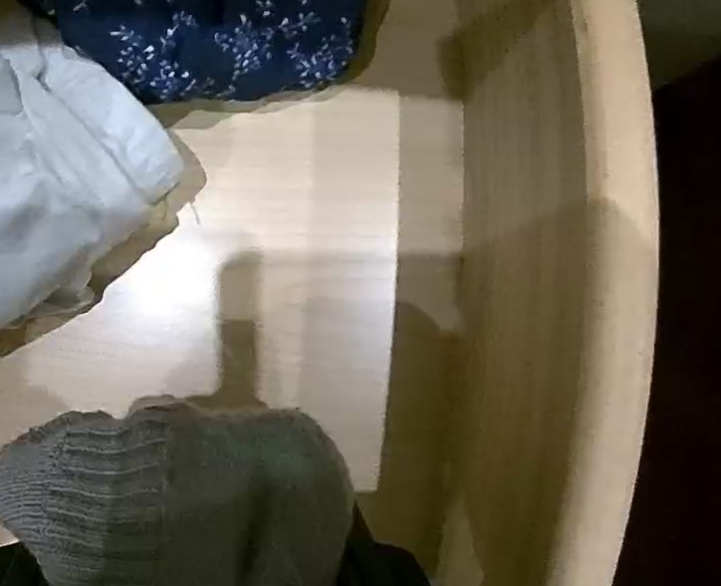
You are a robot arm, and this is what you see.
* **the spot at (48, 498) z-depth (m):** 0.080
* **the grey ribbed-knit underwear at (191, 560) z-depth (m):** 0.083
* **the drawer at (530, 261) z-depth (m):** 0.120
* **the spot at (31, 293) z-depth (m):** 0.123
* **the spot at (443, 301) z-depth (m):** 0.164
